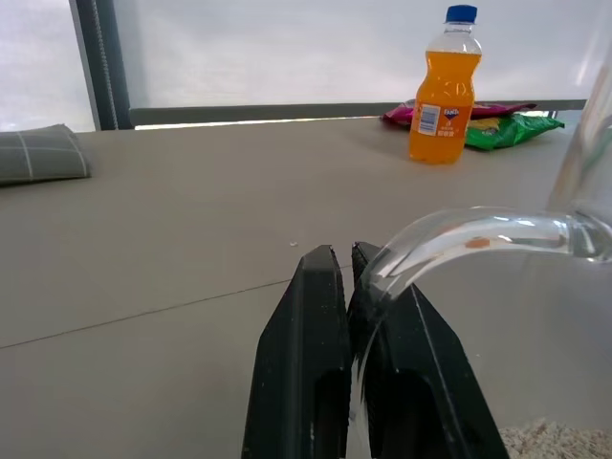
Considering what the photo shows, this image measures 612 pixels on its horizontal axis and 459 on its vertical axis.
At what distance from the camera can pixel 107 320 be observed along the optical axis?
17.4 centimetres

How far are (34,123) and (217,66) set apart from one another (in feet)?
1.001

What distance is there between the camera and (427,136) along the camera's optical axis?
0.426 metres

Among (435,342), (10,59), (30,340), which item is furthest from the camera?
(10,59)

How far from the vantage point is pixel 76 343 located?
16.1cm

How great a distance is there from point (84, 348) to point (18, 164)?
0.734 feet

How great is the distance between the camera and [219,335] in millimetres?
168

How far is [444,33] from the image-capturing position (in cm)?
39.5

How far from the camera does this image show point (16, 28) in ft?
1.759

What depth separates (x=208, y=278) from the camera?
208 millimetres

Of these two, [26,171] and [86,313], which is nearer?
[86,313]

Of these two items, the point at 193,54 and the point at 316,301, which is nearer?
the point at 316,301

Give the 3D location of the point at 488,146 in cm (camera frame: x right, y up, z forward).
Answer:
(24.3, 11.2, 49.7)

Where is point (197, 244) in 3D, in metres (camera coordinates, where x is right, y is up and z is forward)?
(-0.069, -0.009, 0.241)

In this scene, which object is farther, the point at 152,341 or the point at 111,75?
the point at 111,75

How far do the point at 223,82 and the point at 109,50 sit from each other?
0.183 m

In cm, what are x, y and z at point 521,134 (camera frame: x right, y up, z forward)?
(30.7, 13.8, 52.9)

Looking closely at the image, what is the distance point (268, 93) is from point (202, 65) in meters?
0.126

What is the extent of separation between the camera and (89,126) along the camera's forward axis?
0.622 m

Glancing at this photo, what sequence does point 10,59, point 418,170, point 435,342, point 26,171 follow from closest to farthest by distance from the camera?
point 435,342 < point 26,171 < point 418,170 < point 10,59

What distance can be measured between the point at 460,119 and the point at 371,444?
40.7 cm

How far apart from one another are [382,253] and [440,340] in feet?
0.077

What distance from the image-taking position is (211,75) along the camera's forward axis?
65.6cm
